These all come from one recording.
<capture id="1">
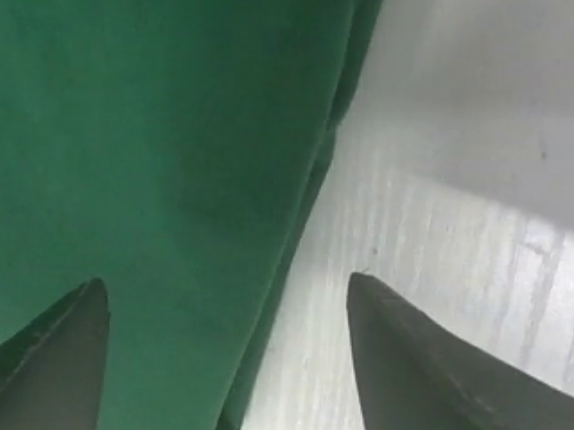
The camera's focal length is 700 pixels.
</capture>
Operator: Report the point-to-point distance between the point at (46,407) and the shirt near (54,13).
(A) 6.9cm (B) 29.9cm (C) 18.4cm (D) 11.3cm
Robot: (D) 11.3cm
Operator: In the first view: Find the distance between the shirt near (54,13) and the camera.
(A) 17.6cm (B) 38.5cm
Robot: (A) 17.6cm
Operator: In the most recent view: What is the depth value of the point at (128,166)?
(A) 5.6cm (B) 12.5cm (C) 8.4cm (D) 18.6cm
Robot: (D) 18.6cm
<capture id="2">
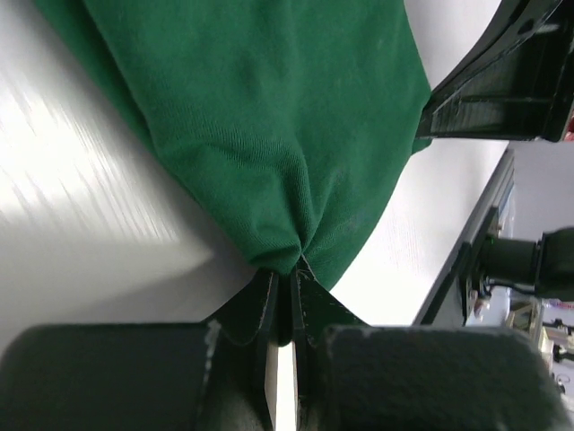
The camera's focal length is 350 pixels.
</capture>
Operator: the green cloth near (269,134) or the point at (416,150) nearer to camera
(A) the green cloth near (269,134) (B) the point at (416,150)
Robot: (A) the green cloth near (269,134)
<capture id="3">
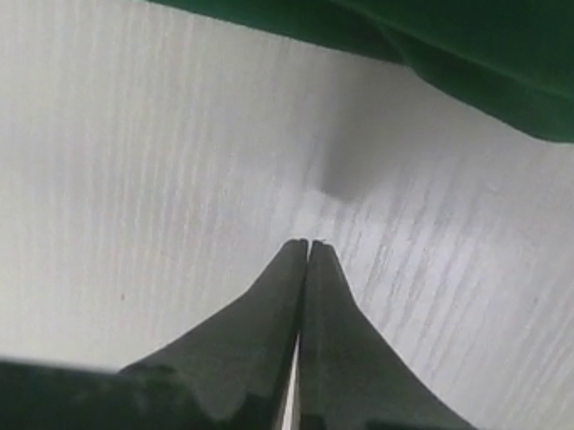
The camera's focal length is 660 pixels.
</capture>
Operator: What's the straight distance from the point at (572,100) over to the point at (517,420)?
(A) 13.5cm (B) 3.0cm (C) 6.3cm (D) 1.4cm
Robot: (A) 13.5cm
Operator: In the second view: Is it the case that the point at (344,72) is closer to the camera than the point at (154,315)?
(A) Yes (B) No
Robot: (B) No
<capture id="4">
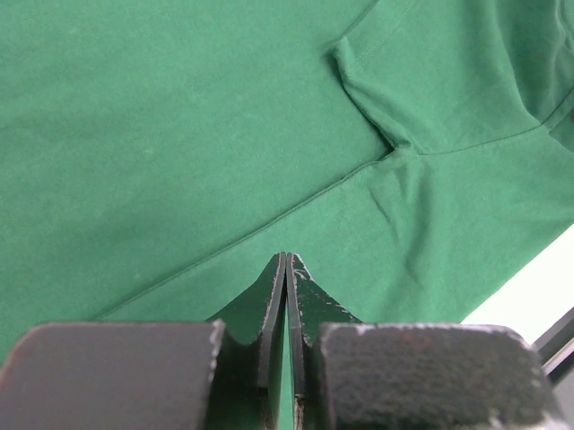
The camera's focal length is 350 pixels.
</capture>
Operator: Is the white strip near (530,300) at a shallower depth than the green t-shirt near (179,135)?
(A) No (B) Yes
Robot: (A) No
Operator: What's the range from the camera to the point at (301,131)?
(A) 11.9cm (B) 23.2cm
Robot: (B) 23.2cm
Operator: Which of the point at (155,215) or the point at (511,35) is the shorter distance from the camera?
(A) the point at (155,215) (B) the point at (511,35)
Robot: (A) the point at (155,215)
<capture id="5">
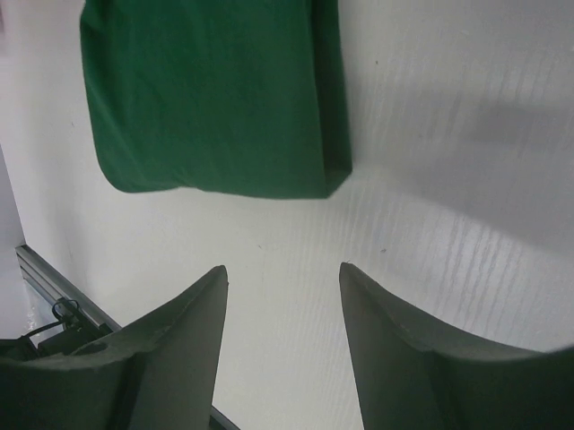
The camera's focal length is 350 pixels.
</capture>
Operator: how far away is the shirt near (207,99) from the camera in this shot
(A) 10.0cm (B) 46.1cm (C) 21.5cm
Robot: (C) 21.5cm
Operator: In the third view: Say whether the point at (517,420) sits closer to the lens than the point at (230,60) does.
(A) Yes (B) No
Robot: (B) No
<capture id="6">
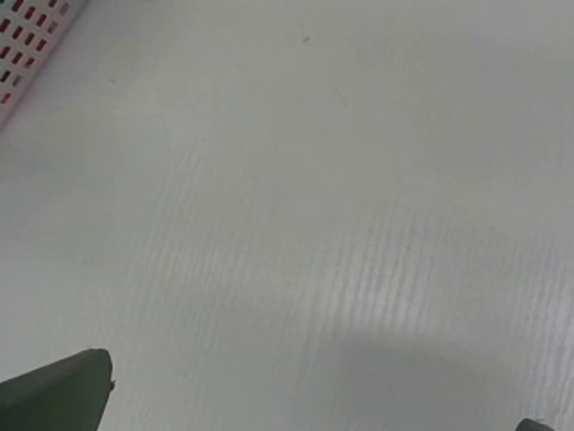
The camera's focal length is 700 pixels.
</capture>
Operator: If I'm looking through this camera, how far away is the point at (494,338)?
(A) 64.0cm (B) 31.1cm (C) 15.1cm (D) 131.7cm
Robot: (B) 31.1cm
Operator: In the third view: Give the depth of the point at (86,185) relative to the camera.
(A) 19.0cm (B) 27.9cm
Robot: (A) 19.0cm
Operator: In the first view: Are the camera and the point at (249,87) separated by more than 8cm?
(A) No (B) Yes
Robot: (B) Yes
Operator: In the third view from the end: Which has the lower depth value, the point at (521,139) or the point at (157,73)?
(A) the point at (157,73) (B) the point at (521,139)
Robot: (A) the point at (157,73)
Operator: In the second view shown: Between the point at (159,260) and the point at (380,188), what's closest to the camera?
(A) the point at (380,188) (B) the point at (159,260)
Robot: (B) the point at (159,260)
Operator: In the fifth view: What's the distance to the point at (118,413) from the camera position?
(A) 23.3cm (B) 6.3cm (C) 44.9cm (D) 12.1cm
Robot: (B) 6.3cm
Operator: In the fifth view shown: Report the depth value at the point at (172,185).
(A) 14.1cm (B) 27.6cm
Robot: (B) 27.6cm
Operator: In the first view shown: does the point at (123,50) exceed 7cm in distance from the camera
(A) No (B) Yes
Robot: (B) Yes
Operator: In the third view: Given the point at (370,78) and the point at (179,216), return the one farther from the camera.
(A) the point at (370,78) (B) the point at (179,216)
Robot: (B) the point at (179,216)
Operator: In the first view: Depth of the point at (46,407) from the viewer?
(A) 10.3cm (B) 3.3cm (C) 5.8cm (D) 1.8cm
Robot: (A) 10.3cm
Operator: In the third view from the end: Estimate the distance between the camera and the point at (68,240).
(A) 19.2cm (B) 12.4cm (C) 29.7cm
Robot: (A) 19.2cm
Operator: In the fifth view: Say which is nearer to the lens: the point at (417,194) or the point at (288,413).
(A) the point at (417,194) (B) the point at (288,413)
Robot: (A) the point at (417,194)
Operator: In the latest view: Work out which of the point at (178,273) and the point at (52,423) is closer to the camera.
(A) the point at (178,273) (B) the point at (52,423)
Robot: (B) the point at (52,423)
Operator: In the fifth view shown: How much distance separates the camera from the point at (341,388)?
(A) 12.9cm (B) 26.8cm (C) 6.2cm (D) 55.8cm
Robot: (B) 26.8cm
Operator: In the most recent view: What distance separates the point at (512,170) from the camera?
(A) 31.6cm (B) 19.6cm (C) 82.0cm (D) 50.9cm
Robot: (A) 31.6cm
